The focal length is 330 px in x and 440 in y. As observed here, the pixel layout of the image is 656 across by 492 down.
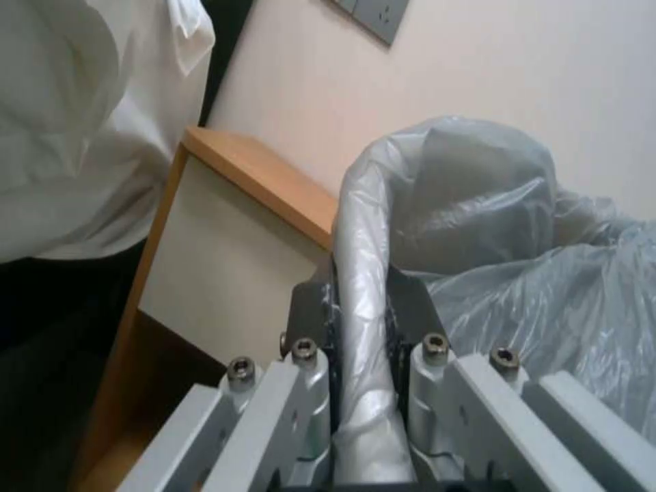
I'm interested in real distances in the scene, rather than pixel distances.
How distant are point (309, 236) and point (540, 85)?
1.840 feet

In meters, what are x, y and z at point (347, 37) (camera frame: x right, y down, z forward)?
(0.037, -0.299, 0.610)

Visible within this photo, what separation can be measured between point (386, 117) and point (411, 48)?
0.340ft

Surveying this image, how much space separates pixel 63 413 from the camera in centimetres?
52.0

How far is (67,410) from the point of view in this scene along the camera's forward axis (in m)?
0.525

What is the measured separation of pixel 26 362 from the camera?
1.405 ft

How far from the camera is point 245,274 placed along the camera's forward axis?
36.5cm

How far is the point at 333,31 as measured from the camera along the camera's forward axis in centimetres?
60.8

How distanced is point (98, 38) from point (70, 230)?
20.4cm

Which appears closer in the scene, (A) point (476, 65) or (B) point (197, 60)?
(B) point (197, 60)

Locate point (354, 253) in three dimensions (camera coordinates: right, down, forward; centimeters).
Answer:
(1.0, 0.1, 12.9)

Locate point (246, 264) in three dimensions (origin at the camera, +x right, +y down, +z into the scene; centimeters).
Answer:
(-8.9, 1.0, 36.3)

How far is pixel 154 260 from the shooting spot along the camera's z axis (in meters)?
0.361

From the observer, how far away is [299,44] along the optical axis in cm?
61.3

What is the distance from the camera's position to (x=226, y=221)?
0.354 meters

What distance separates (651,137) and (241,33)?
2.666 ft

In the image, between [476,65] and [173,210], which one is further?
[476,65]

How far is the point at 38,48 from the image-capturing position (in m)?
0.162

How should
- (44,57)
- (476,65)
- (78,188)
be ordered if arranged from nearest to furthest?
(44,57)
(78,188)
(476,65)

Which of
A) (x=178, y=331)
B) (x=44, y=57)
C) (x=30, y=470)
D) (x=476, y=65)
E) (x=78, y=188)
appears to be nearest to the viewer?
(x=44, y=57)

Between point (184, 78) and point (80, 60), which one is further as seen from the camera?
point (184, 78)

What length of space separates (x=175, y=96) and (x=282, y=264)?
0.234 m

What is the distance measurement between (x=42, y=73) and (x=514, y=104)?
71.3 centimetres
